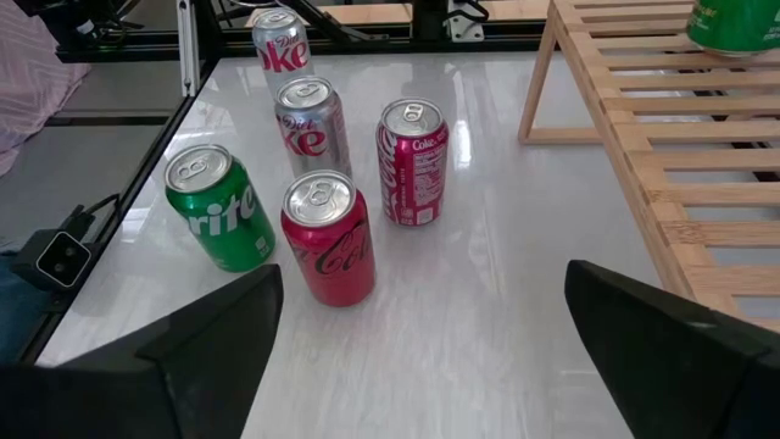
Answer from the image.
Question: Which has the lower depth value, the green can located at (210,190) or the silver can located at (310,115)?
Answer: The green can.

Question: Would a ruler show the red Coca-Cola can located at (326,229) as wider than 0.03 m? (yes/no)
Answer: Yes.

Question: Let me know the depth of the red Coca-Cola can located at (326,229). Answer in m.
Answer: 0.279 m.

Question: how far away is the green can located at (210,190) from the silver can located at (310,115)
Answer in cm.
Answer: 11.6 cm.

